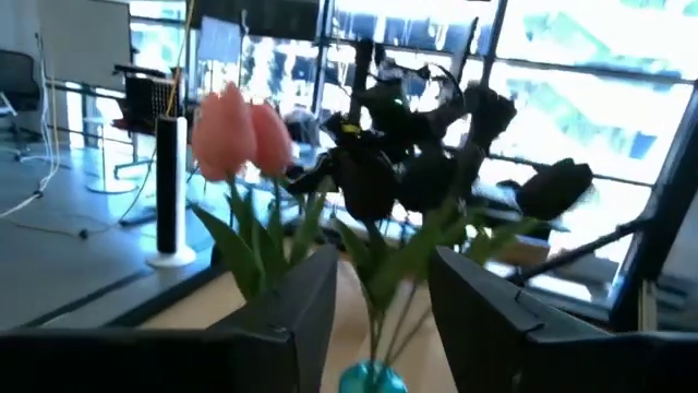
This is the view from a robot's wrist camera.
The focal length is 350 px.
Q: Next: point (179, 258) or point (482, 59), which is closer to the camera? Answer in a sentence.
A: Point (179, 258) is nearer.
Q: Estimate the extra distance from the camera to point (195, 241) compared with point (546, 286). In meters, please. Roughly is fine. Answer in a sentence.
A: The gap is 1.9 meters.
Q: How much distance separates the camera from point (615, 163), in meters? Roughly is fine. Answer in a sentence.
A: The depth is 3.0 meters.
Q: Tell me the distance from the viewpoint to point (56, 209). In meters, please. Roughly is fine. Answer in a sentence.
A: Its depth is about 2.8 meters.
Q: Report the depth value at point (4, 98). In meters, please. Roughly is fine. Answer in a sentence.
A: It's about 3.4 meters away.
